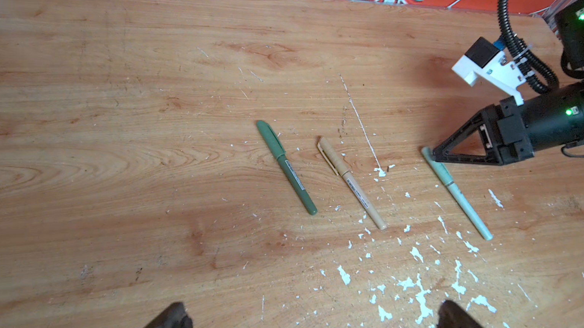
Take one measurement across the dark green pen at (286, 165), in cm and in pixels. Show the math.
Real size ~ 13.9 cm
Endpoints: (260, 120), (314, 214)
Apparent size = sqrt((314 - 260)**2 + (214 - 120)**2) = 108 px
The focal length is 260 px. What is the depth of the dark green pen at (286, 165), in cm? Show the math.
Depth = focal length * real size / apparent size = 260 * 13.9 / 108 = 33.5 cm
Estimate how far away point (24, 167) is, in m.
0.28
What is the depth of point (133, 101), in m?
0.34
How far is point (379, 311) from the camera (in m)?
0.28
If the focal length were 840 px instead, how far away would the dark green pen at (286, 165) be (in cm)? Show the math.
Depth = focal length * real size / apparent size = 840 * 13.9 / 108 = 108.1 cm
